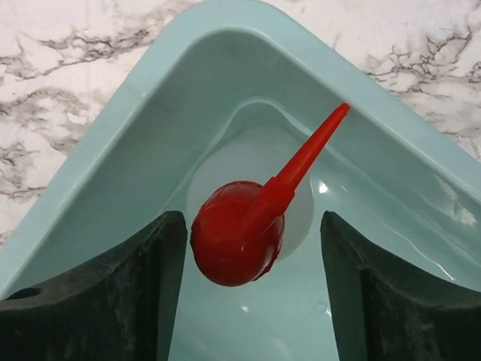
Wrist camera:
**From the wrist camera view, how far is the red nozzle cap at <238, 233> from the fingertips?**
26 mm

